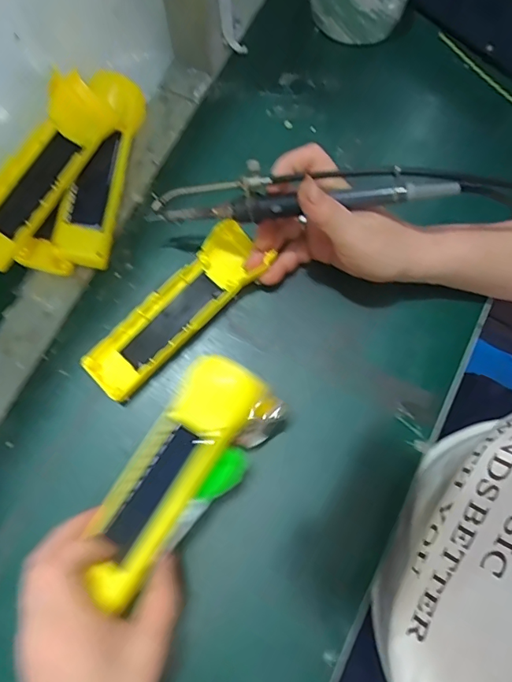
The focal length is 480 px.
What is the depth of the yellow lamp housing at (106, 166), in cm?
39.4
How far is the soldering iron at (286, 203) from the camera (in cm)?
32.5
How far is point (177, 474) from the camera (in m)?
0.289
